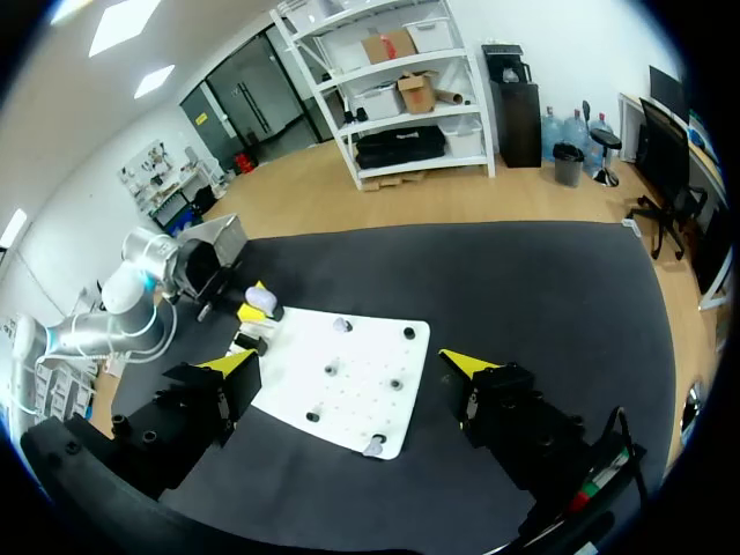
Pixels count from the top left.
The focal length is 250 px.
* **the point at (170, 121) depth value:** 3.26 meters
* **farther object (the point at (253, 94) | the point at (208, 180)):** the point at (208, 180)
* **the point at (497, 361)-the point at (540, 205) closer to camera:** the point at (497, 361)
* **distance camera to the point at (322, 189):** 2.41 meters
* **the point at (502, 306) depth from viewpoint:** 0.25 meters
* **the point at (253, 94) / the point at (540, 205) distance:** 4.40 meters
